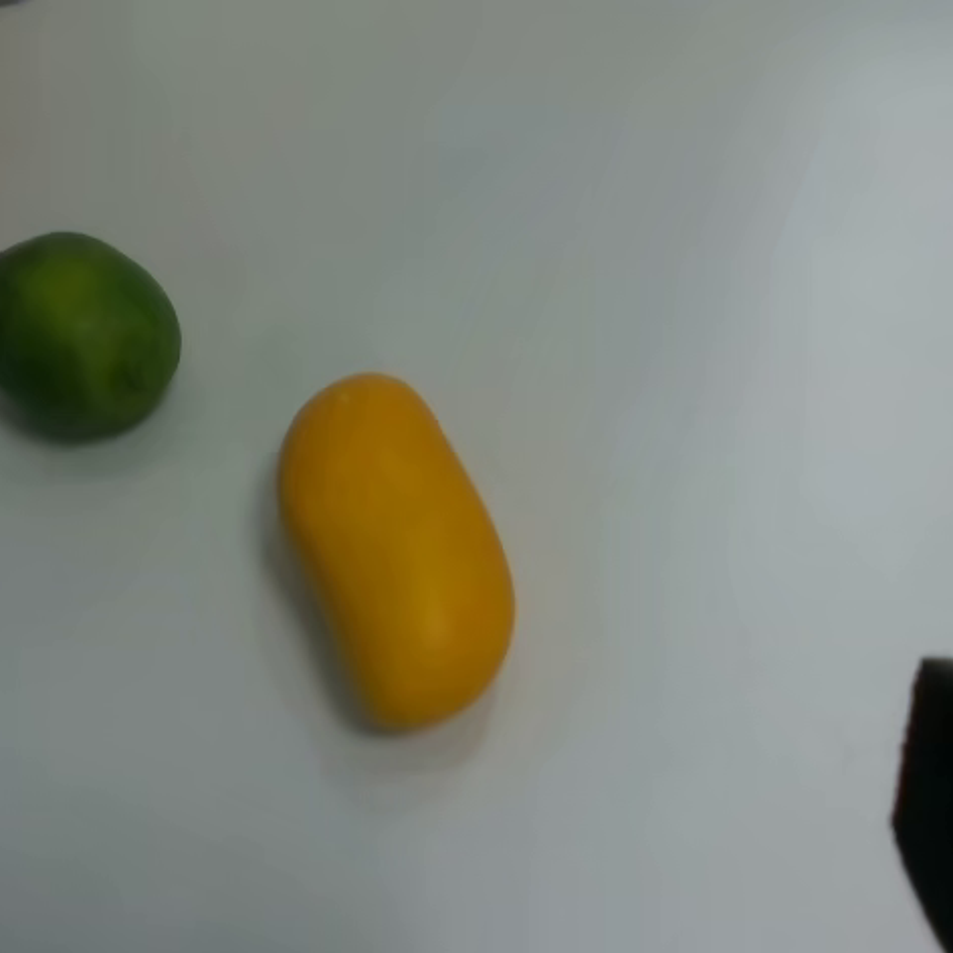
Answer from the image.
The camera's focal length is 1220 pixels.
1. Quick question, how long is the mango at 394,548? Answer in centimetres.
approx. 8.7 cm
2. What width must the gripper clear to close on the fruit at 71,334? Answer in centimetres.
approx. 5.4 cm
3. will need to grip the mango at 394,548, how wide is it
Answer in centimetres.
approx. 4.9 cm
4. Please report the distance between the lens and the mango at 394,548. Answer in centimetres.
approx. 28.8 cm
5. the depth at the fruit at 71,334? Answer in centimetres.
approx. 30.6 cm
